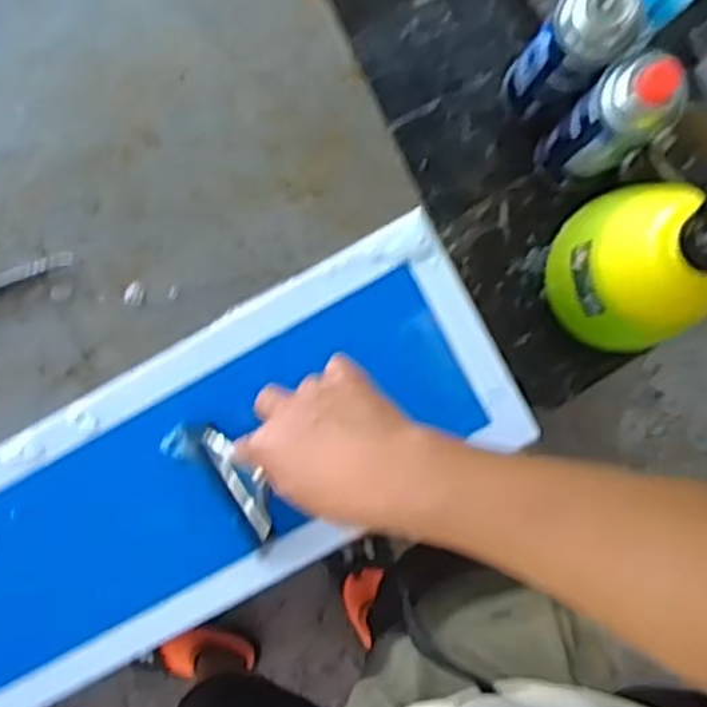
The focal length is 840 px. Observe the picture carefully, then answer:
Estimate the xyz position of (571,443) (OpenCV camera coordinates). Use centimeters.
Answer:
(35.8, 15.9, 145.4)

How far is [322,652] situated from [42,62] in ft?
3.474

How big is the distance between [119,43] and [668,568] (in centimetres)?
53.7

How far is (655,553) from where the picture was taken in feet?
1.254

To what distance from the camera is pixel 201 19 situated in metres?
0.676

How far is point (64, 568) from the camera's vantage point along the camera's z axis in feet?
2.159

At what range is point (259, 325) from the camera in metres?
0.655

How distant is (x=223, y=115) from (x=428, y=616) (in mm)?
449

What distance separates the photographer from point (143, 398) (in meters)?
0.651

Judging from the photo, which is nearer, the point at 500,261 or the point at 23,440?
the point at 23,440

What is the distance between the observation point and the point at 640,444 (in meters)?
1.481

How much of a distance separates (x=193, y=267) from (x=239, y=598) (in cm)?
26.6

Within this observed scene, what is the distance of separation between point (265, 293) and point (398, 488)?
25.9 centimetres

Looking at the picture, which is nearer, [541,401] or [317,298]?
[317,298]

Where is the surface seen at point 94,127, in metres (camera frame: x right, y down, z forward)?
(-0.203, -0.171, 0.655)

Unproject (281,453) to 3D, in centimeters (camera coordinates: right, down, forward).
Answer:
(-4.5, 6.2, 49.6)

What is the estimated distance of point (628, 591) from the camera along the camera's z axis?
1.267 ft

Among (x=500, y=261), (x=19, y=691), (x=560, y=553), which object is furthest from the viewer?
(x=500, y=261)

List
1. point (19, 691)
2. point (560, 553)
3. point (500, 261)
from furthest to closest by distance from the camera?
point (500, 261)
point (19, 691)
point (560, 553)

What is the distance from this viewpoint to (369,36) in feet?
2.825

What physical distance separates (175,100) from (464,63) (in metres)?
0.328

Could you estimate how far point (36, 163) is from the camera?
0.660m
